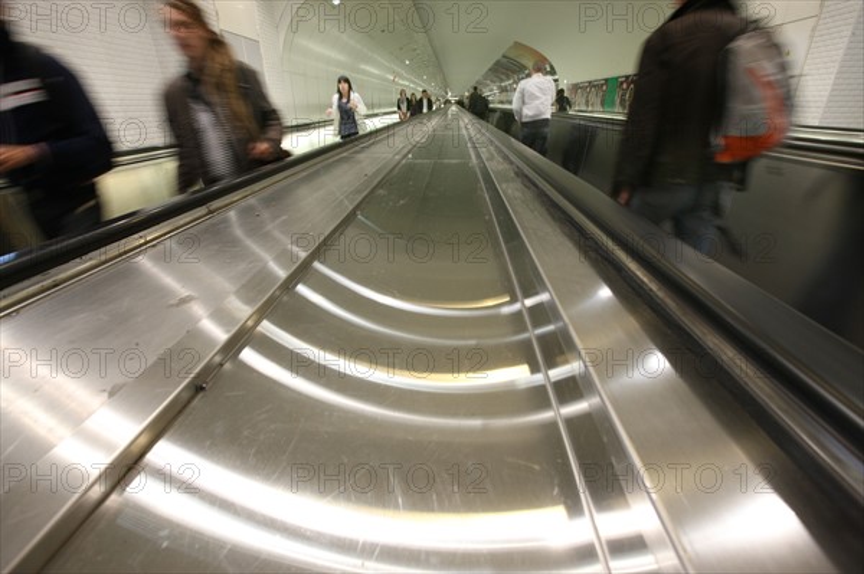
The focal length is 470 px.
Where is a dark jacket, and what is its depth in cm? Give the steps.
Location: (238, 141)
Edges: (176, 140), (271, 105)
Apparent size = √((271 − 176)² + (140 − 105)²) = 101 px
True size ≈ 47.9 cm
Distance from the camera = focal length × true size ÷ apparent size = 470 × 47.9 ÷ 101 = 222.9 cm
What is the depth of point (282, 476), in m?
1.023
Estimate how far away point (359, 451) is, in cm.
107.2
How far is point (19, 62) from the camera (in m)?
1.639
